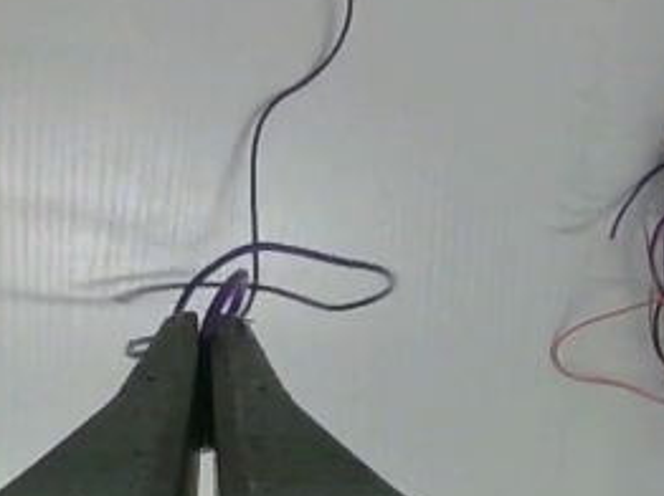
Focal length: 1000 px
1. Would point (x=13, y=406) be farther from the viewpoint than point (x=280, y=464)?
A: No
B: Yes
B
2. Of point (x=242, y=482) and point (x=168, y=145), which sits deeper in the scene?
A: point (x=168, y=145)
B: point (x=242, y=482)
A
3. Could you tell me how far apart point (x=13, y=406) and point (x=419, y=44) really are?
A: 20.7 cm
B: 9.5 cm
C: 98.3 cm
D: 45.1 cm
A
4. How distant is point (x=662, y=18) from point (x=242, y=482)?
A: 41.3 cm
B: 28.4 cm
C: 19.5 cm
A
5. Say the depth of point (x=447, y=411).
A: 87.4 cm
B: 41.1 cm
C: 19.3 cm
B
